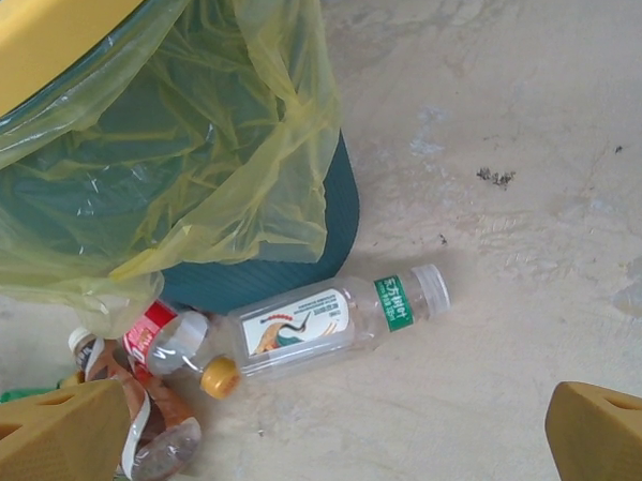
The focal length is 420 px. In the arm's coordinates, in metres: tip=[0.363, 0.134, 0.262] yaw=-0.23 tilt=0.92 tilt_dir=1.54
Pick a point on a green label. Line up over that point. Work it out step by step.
Green label: pixel (397, 310)
Going straight down, the gripper lands at: (423, 429)
Offset right in the image ≈ -0.009 m
Offset up in the image ≈ 0.080 m
Image right, in the arm's axes = (cos(yaw), sin(yaw)) = (cos(-0.23), sin(-0.23)) = (0.974, -0.228)
Image up, in the arm's axes = (-sin(yaw), cos(yaw)) = (0.228, 0.974)
Move = offset right × image right + offset up × image up = -0.009 × (0.974, -0.228) + 0.080 × (0.228, 0.974) = (0.009, 0.080) m
Target = tip + move = (0.363, 0.134) + (0.009, 0.080) = (0.372, 0.214) m
Distance to move = √(0.009² + 0.080²) = 0.081 m
Lined up to begin with (within 0.02 m)? 0.081 ≥ 0.02, so no
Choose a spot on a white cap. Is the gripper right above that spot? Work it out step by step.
White cap: pixel (435, 289)
Going straight down, the gripper lands at: (423, 429)
Offset right in the image ≈ 0.020 m
Offset up in the image ≈ 0.094 m
Image right, in the arm's axes = (cos(yaw), sin(yaw)) = (cos(-0.23), sin(-0.23)) = (0.974, -0.228)
Image up, in the arm's axes = (-sin(yaw), cos(yaw)) = (0.228, 0.974)
Move = offset right × image right + offset up × image up = 0.020 × (0.974, -0.228) + 0.094 × (0.228, 0.974) = (0.041, 0.087) m
Target = tip + move = (0.363, 0.134) + (0.041, 0.087) = (0.404, 0.221) m
Distance to move = √(0.041² + 0.087²) = 0.096 m
Lined up (within 0.02 m)? 0.096 ≥ 0.02, so no
